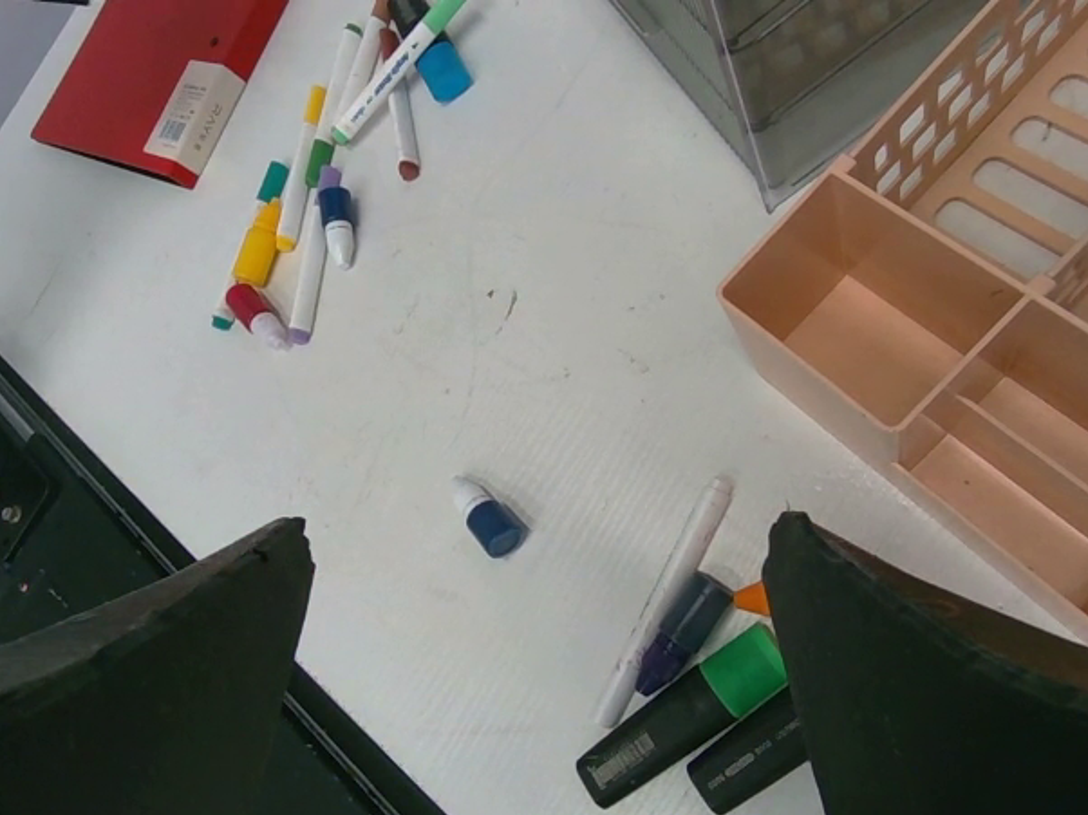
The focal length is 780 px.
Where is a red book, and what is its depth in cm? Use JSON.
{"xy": [145, 98], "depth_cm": 59.9}
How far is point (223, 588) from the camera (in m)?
0.11
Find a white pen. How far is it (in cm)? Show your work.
Pixel: (709, 510)
Edges: (600, 724), (725, 479)
Size in pixels = √((725 − 600)² + (724 − 479)²) = 275 px
Real size ≈ 12.5 cm
Distance from the camera = focal length × real size / size in pixels = 780 × 12.5 / 275 = 35.5 cm
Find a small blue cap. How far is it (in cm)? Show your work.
Pixel: (496, 528)
Edges: (473, 507), (514, 548)
Size in pixels = √((514 − 473)² + (548 − 507)²) = 58 px
Real size ≈ 2.9 cm
Distance from the camera = focal length × real size / size in pixels = 780 × 2.9 / 58 = 39.0 cm
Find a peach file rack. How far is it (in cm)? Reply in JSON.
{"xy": [1018, 299], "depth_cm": 25.4}
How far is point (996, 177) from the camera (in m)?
0.34
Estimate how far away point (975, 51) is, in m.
0.29
